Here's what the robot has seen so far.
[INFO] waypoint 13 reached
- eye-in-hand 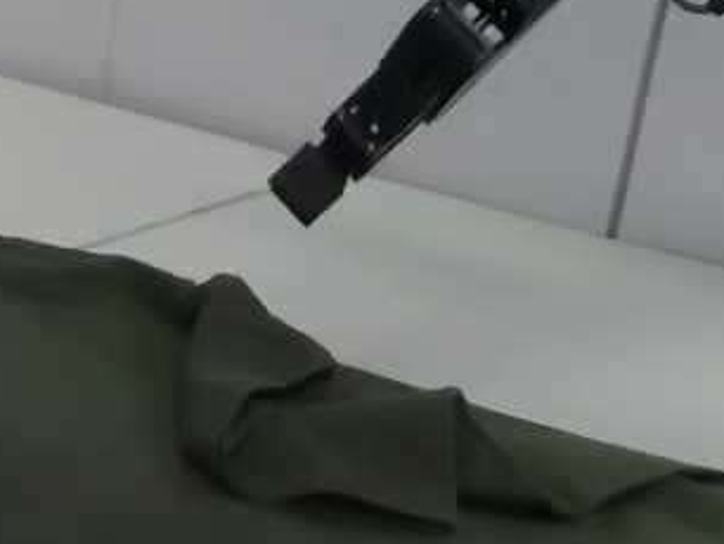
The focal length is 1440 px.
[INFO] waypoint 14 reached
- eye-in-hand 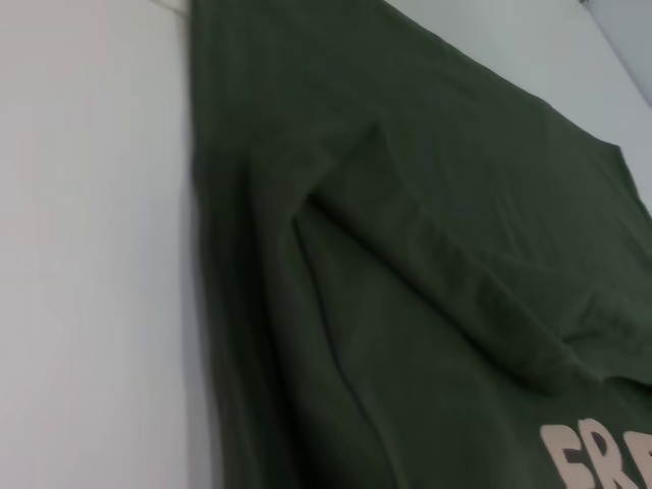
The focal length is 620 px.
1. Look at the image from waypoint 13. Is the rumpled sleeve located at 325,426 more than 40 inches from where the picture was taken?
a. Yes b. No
b.
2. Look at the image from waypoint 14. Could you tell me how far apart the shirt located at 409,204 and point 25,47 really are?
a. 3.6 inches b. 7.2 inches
b.
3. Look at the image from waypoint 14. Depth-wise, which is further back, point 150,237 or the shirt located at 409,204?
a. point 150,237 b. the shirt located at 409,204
b.
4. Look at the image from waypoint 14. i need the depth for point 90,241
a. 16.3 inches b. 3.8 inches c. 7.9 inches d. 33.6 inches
c.
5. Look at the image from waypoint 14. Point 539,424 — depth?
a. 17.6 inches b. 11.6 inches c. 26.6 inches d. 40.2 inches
b.
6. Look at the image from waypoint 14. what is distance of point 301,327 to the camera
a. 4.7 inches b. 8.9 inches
b.
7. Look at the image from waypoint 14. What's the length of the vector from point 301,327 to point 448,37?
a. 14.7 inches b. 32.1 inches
a.
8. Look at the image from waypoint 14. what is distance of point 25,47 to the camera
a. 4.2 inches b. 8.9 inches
b.
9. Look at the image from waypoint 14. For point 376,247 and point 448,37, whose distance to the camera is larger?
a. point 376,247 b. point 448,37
b.
